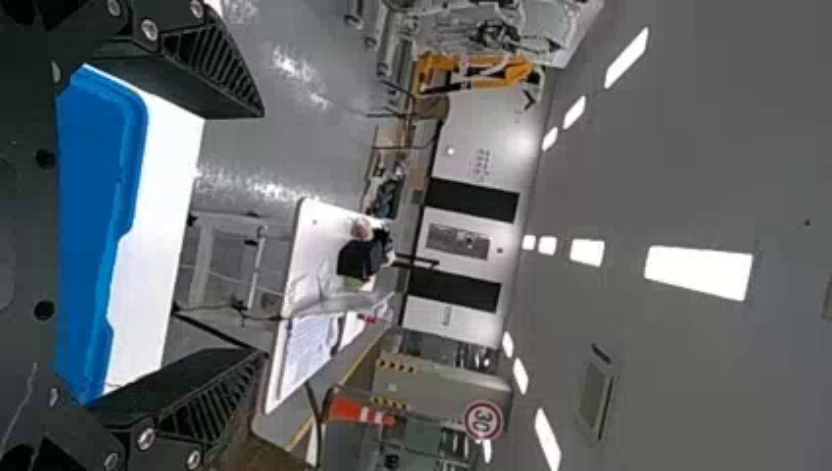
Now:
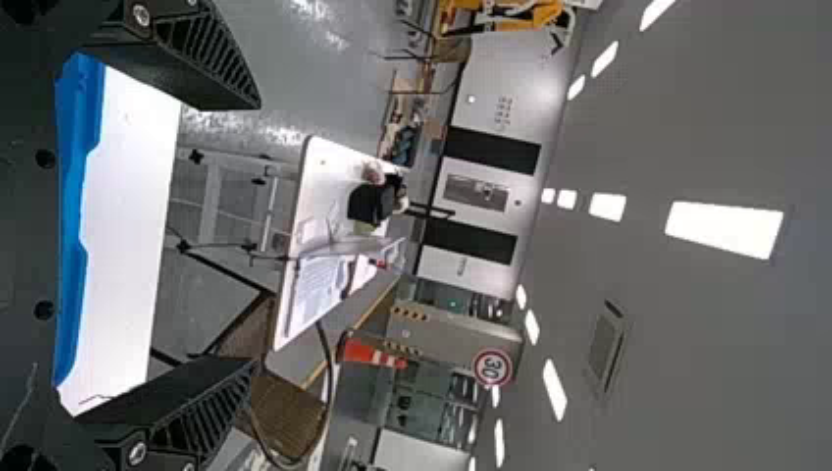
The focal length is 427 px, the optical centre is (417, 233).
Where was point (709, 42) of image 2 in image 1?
[668, 98]
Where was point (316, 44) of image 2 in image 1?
[303, 105]
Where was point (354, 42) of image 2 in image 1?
[337, 102]
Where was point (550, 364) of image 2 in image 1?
[541, 413]
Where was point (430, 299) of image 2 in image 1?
[416, 350]
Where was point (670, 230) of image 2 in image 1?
[648, 274]
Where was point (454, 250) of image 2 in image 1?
[438, 299]
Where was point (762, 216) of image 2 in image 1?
[734, 259]
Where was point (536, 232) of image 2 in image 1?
[519, 279]
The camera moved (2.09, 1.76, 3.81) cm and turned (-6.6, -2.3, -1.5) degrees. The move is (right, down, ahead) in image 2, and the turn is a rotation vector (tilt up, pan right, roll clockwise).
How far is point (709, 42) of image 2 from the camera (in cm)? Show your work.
Match in image 1: (668, 98)
Lens distortion: small
Corrected for the turn = (668, 98) rotated by (6.6, 2.3, 1.5) degrees = (708, 45)
Parallax in y = 45 − 42 = 3 px, too small to triangulate
Depth by eye ≈ 342.2 cm
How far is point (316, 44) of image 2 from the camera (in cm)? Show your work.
Match in image 1: (303, 105)
Lens distortion: small
Corrected for the turn = (303, 105) rotated by (6.6, 2.3, 1.5) degrees = (321, 48)
Parallax in x = 321 − 316 = 5 px, too small to triangulate
Depth by eye ≈ 268.2 cm
